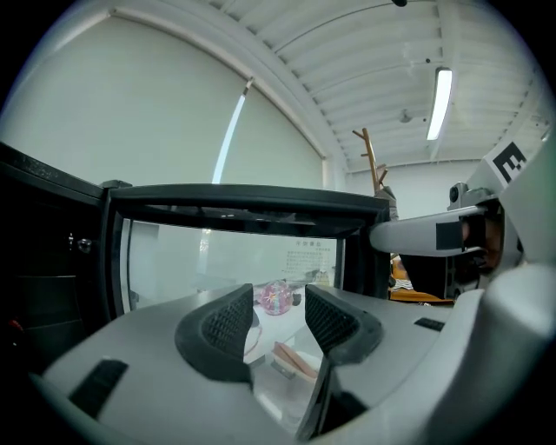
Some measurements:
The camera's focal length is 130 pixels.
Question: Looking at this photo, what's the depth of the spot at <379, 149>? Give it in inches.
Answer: 86.2 inches

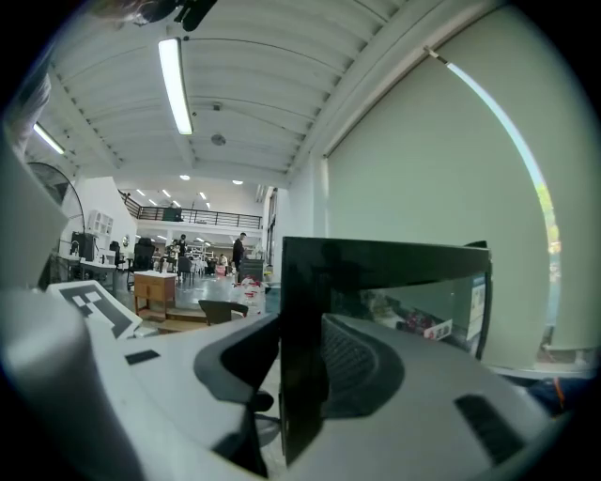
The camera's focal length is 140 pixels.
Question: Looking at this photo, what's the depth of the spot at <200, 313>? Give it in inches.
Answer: 72.7 inches

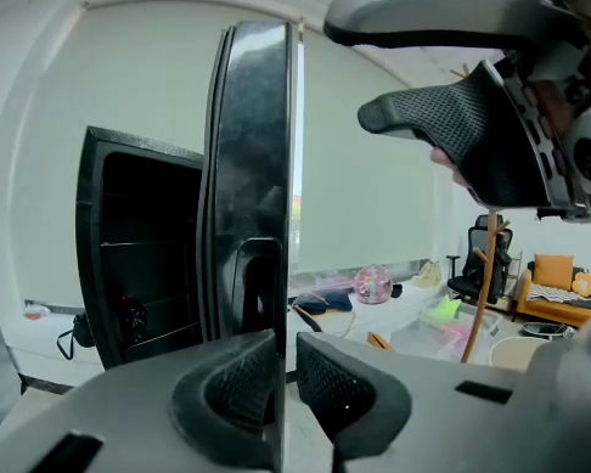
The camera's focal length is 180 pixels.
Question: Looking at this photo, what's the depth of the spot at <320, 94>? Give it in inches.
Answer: 43.2 inches

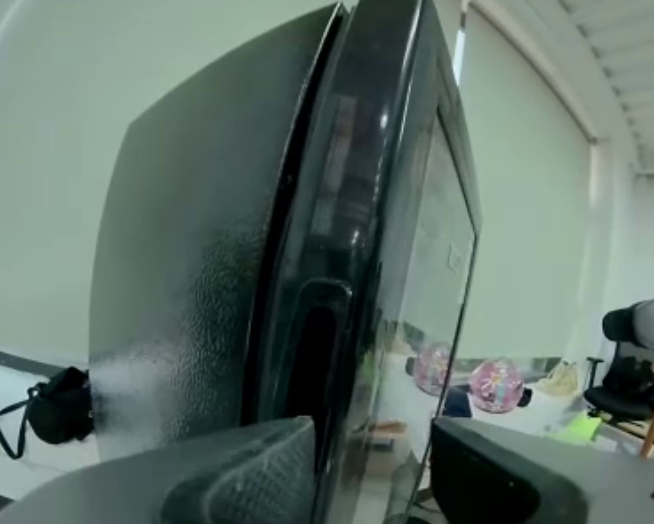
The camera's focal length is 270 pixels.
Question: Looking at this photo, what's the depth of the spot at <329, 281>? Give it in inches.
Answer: 3.8 inches

